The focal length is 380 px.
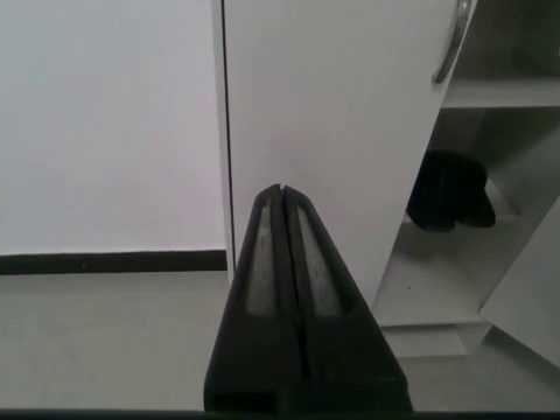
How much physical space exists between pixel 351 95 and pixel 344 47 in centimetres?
5.3

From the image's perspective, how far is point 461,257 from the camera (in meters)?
0.84

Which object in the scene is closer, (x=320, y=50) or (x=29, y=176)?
(x=320, y=50)

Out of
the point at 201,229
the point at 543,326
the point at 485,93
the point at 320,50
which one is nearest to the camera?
the point at 320,50

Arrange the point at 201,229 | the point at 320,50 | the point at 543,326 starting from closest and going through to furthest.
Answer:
1. the point at 320,50
2. the point at 543,326
3. the point at 201,229

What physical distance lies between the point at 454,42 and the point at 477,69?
247 mm

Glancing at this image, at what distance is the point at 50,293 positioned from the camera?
2.894 feet

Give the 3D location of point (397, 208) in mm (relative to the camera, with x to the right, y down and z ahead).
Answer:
(160, -2, 543)

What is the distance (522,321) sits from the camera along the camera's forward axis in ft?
2.29

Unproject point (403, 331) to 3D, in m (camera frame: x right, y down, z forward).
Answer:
(0.268, 0.268, 0.858)

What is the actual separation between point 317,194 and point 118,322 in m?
0.61

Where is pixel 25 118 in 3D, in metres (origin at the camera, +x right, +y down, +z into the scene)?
(-0.474, -0.171, 0.675)

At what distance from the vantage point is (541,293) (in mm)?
651

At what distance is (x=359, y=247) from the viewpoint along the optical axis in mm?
586

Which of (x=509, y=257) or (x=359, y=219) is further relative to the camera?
(x=509, y=257)

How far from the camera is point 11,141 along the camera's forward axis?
2.297ft

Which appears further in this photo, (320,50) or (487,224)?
(487,224)

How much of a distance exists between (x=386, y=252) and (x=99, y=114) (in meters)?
0.56

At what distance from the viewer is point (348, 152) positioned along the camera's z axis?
1.531 ft

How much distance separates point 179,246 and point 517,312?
0.70m

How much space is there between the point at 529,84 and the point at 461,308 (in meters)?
0.42

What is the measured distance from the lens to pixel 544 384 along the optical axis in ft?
2.71

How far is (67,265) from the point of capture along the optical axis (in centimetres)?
90.4
